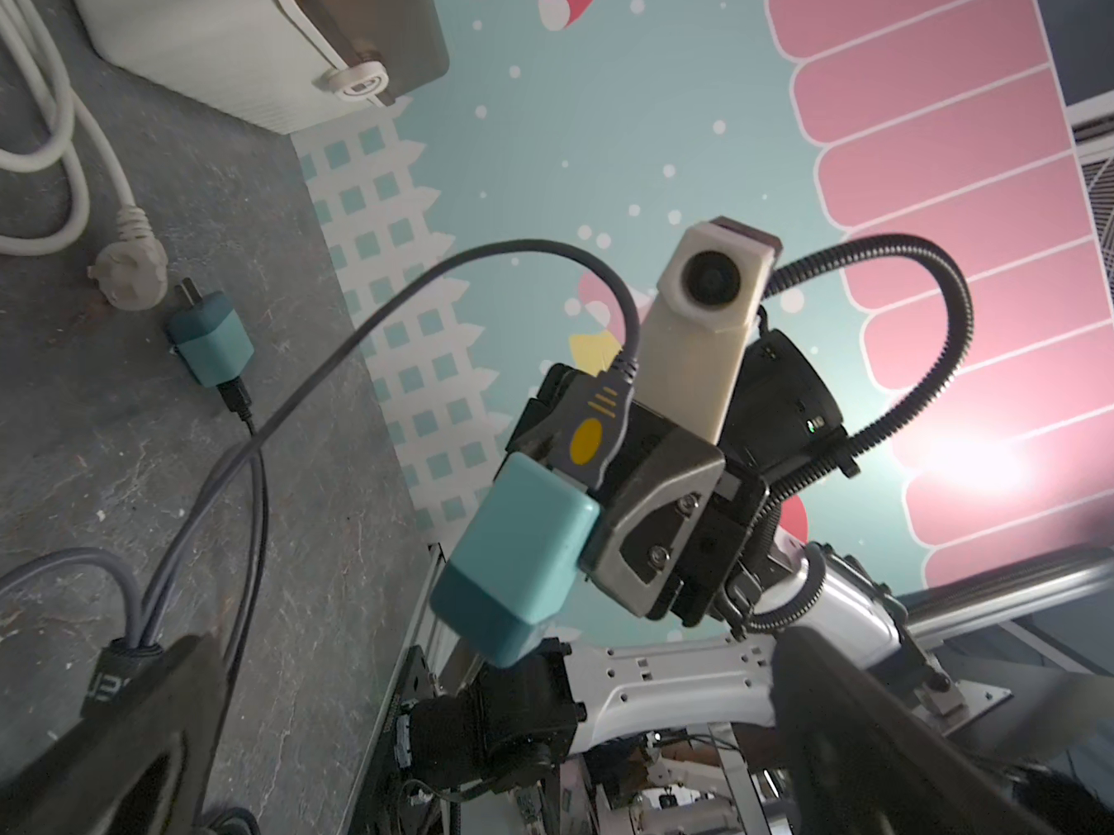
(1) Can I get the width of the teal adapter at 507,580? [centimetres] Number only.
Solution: 3.1
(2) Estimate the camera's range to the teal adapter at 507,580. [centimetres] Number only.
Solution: 14.1
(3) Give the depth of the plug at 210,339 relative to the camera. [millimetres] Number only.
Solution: 339
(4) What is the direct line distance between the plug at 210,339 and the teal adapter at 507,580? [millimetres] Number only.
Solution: 272
